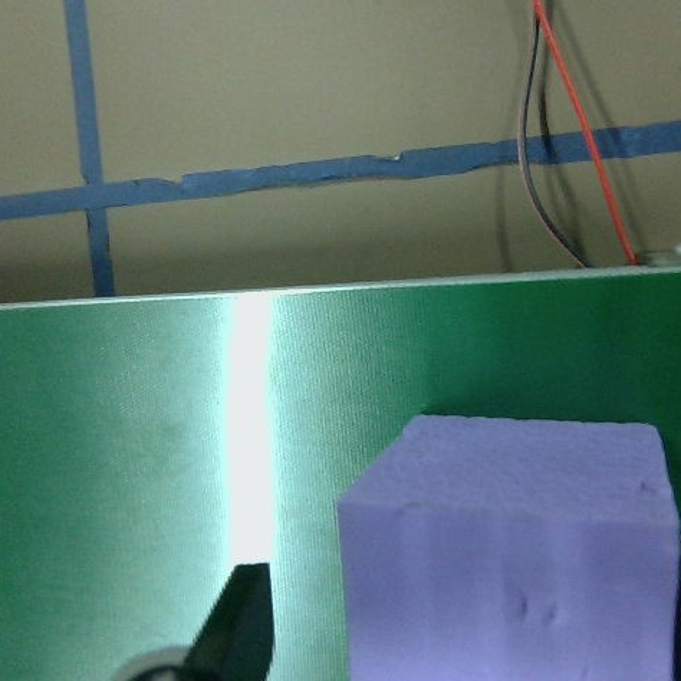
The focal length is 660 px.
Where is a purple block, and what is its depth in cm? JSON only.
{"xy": [510, 548], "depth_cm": 13.1}
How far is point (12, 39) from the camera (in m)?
0.28
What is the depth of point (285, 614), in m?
0.20
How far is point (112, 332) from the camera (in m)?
0.20
